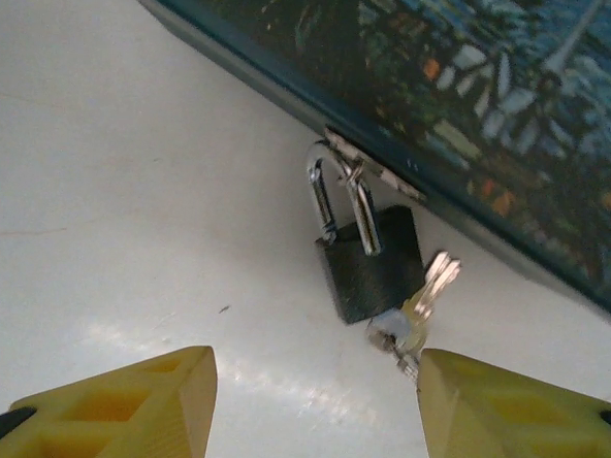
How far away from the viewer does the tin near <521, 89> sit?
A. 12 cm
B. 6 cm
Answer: B.
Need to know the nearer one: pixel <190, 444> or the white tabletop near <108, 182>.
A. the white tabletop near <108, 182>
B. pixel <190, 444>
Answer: B.
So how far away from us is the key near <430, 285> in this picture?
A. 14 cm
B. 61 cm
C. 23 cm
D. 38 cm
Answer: A.
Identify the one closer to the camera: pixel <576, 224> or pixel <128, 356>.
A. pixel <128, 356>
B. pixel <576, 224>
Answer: B.
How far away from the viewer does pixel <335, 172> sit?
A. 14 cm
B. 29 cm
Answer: A.
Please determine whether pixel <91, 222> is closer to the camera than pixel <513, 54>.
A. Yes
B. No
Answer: B.
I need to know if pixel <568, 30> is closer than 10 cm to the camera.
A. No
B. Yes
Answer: B.
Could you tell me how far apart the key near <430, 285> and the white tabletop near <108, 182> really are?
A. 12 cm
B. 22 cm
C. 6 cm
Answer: A.
